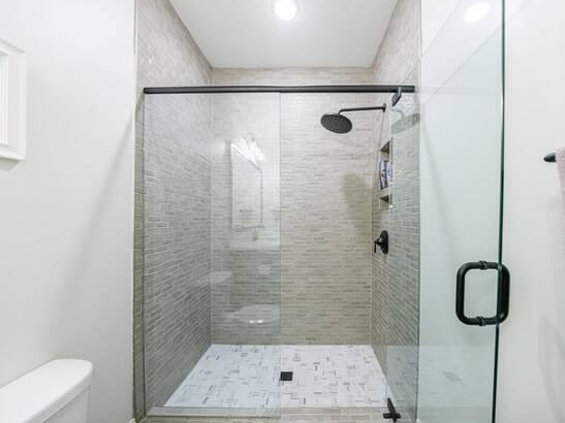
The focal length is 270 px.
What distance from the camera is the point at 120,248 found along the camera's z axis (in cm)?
150

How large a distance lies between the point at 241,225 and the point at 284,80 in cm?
174

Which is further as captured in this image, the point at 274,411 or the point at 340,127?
the point at 340,127

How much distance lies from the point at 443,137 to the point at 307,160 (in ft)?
5.41

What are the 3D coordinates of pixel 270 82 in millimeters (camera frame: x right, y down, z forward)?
(-119, -1353, 2823)

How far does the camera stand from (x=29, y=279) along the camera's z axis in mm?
1014

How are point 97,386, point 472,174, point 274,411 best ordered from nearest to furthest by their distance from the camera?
1. point 472,174
2. point 97,386
3. point 274,411

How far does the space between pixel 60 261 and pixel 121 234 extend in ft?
1.24

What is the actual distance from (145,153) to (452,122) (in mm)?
1657

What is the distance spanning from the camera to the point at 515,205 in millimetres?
821

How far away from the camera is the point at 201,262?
6.53ft

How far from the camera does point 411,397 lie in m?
1.49

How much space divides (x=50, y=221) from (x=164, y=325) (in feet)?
3.29

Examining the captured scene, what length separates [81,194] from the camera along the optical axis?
124 centimetres

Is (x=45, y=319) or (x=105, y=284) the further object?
(x=105, y=284)

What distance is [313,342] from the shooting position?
2666 millimetres

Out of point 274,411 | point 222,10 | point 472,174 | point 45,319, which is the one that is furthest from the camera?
point 222,10

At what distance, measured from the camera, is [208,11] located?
6.77 ft

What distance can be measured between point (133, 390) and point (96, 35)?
6.18 ft

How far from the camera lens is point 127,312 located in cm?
156

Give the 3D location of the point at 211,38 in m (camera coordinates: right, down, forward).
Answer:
(-0.61, -1.52, 2.40)

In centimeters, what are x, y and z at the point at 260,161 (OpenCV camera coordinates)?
(-15, -36, 194)

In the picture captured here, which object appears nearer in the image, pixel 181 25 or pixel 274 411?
pixel 274 411
